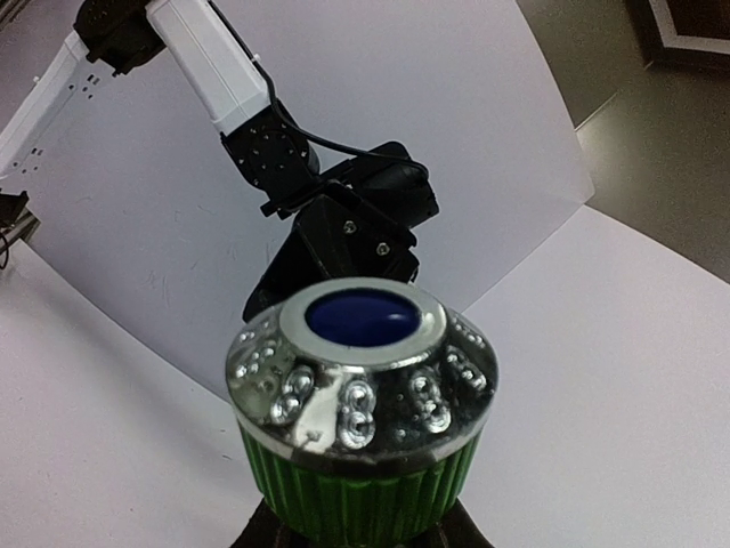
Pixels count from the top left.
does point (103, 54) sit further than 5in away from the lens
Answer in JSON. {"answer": true}
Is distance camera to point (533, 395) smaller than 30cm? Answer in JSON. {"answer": false}
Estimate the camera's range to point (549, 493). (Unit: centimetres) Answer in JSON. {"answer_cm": 49.9}
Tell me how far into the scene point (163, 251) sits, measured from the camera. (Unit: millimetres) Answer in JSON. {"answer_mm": 624}
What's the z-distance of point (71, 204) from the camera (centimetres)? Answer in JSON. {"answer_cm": 53.7}
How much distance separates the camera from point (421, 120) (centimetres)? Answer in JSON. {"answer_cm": 65.5}
